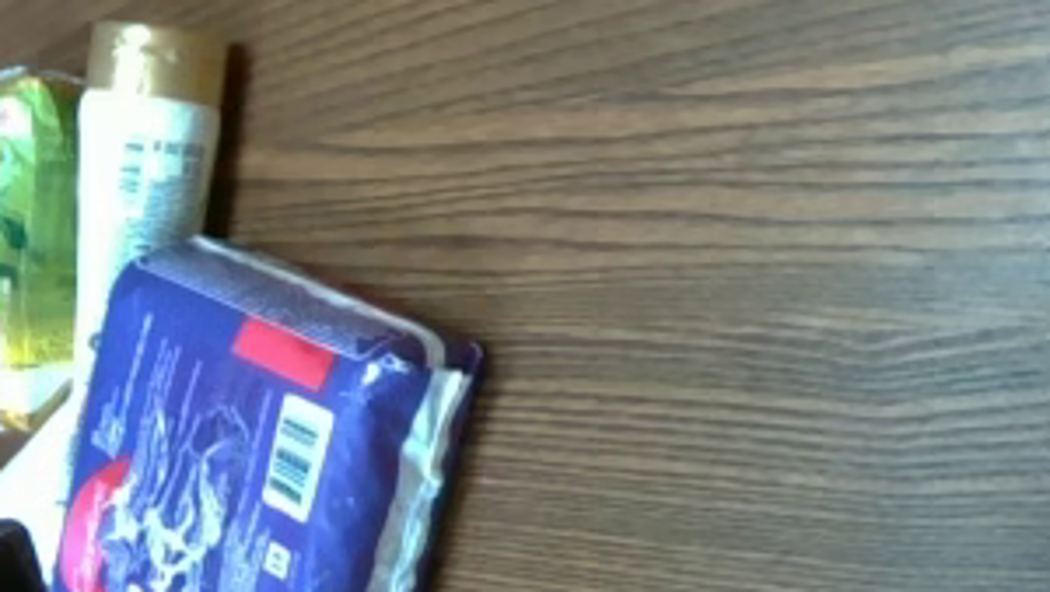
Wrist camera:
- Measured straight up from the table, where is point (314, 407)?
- approximately 2.2 inches
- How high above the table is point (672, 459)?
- approximately 0.0 inches
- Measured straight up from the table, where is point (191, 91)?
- approximately 1.1 inches
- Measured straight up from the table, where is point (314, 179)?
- approximately 0.0 inches
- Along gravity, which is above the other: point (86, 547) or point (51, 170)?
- point (86, 547)
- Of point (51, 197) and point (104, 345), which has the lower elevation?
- point (51, 197)
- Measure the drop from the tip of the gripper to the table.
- approximately 8.6 inches
